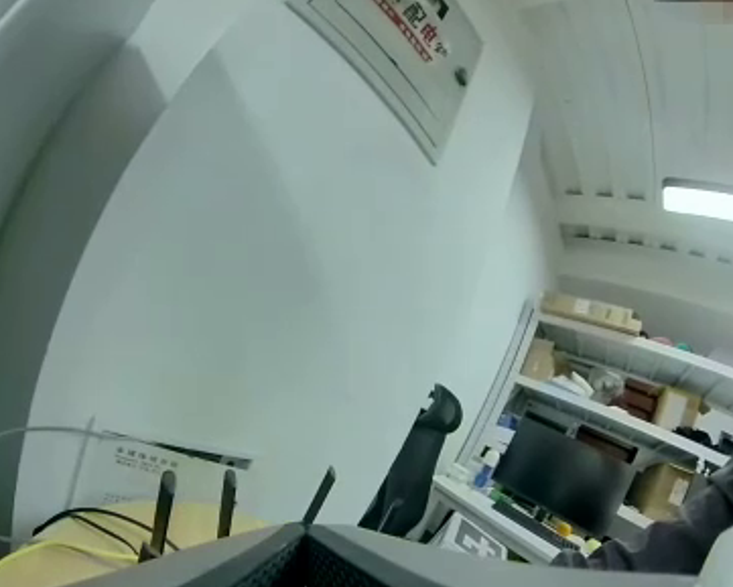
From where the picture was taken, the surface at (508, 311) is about 1820 mm away.
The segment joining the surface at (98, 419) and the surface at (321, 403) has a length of 439 mm.
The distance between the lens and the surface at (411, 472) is 1074 mm.
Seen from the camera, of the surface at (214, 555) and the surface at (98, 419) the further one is the surface at (98, 419).
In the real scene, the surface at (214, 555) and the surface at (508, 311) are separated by 1975 mm, point to point.
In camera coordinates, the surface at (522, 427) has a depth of 1482 mm.
